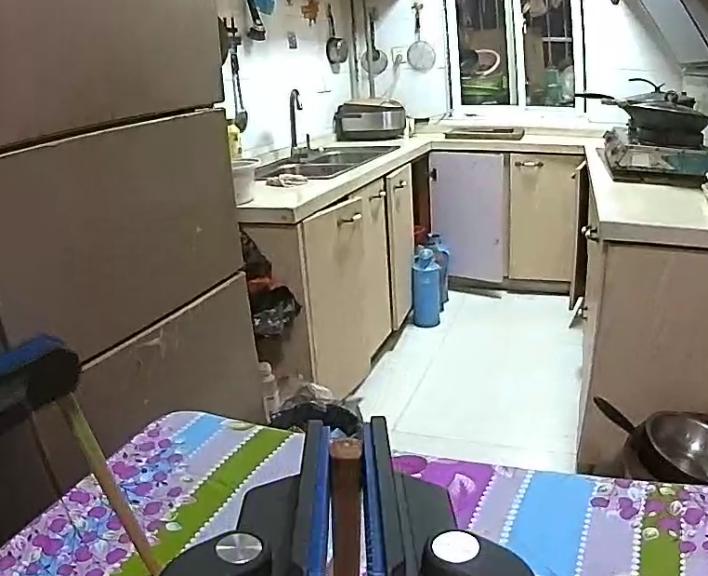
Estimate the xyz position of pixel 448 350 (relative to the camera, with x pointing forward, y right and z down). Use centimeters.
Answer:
(240.1, 40.0, 26.4)

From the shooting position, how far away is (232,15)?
2.08 m

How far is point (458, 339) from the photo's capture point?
2.50 metres

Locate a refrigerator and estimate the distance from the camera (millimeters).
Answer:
(85,89), 760 millimeters

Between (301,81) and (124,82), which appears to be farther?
(301,81)

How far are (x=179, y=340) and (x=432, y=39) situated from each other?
8.552 ft

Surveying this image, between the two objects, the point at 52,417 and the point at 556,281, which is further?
the point at 556,281

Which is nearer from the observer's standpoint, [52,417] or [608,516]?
[608,516]

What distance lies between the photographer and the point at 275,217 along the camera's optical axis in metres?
1.58

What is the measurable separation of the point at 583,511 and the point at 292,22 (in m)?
2.52

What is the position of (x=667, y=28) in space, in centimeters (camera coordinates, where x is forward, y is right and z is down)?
(193.1, 129.8, -106.2)

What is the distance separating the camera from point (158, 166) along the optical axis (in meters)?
0.93

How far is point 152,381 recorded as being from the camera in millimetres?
959

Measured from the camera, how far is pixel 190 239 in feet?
3.38

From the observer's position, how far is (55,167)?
0.73 m

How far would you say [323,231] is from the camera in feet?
5.62

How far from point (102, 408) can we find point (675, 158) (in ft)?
5.69

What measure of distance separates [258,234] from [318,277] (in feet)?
0.72
